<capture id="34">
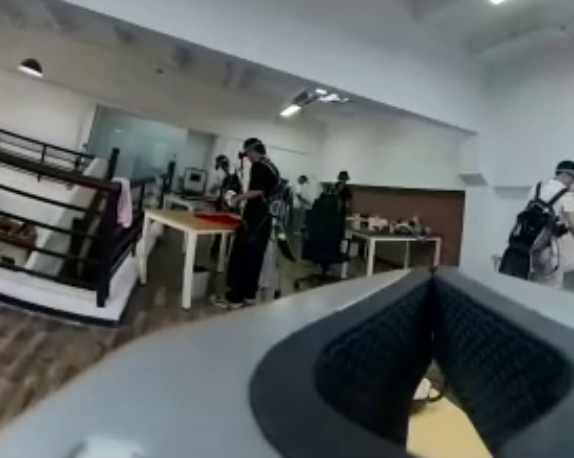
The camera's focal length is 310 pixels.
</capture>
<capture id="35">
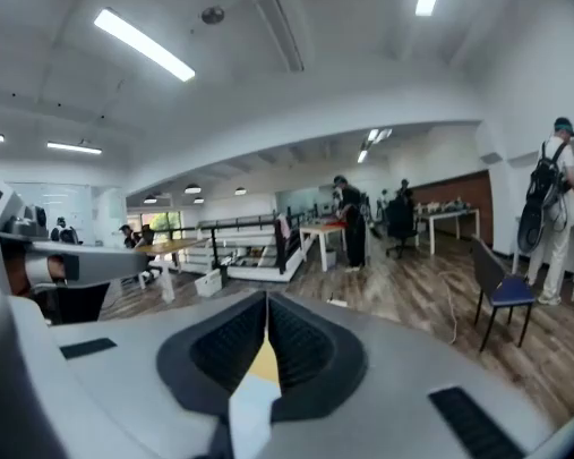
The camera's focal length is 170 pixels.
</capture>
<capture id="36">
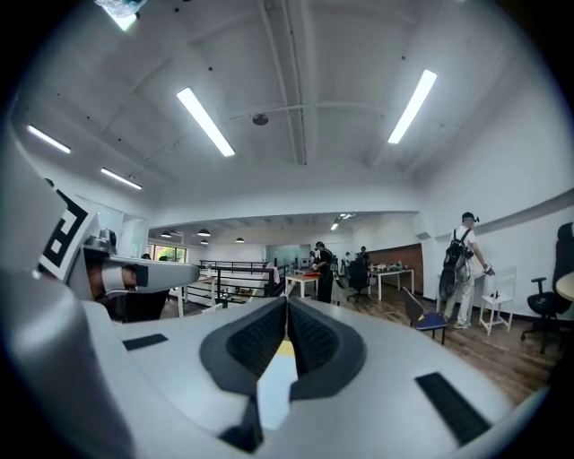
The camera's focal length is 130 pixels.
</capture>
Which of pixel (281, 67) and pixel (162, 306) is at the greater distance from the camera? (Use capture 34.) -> pixel (162, 306)
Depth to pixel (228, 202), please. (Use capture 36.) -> about 10.8 ft
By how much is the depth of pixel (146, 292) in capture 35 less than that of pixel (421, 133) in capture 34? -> 8.3 ft
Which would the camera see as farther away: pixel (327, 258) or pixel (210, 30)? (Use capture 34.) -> pixel (327, 258)
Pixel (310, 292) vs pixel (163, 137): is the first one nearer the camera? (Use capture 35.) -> yes
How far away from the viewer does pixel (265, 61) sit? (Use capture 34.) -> about 8.6 ft
